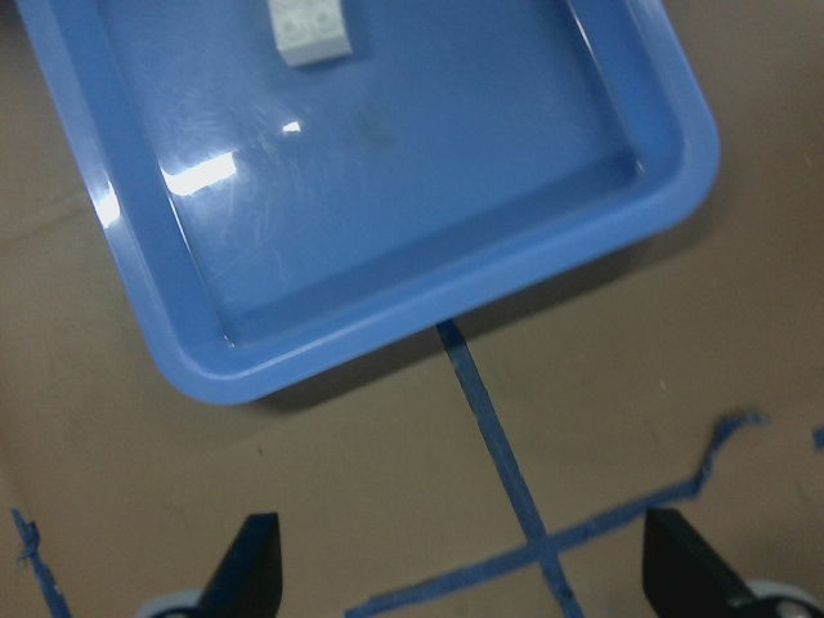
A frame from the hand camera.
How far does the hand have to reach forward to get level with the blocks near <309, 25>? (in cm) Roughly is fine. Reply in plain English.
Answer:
Along where the gripper points, the separation between its tips and the blocks near <309, 25> is 13 cm.
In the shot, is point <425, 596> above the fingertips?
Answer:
Nope.
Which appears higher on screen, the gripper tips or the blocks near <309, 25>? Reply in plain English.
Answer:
The blocks near <309, 25> is higher in the image.
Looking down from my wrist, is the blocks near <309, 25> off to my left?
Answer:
yep
